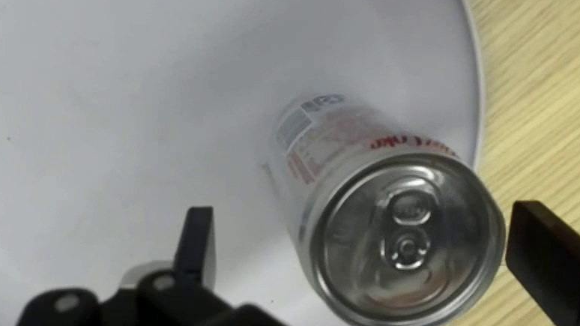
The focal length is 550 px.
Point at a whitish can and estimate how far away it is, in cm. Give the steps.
Pixel: (392, 213)
Edge pixels: (330, 306), (418, 135)
Span in pixels = √((418 - 330)² + (306 - 135)²) = 192 px
Actual span ≈ 5.3 cm
Depth = focal length × actual span / span in pixels = 550 × 5.3 / 192 = 15.2 cm
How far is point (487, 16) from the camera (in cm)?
24.1
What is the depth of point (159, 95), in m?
0.240
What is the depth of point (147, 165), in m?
0.246
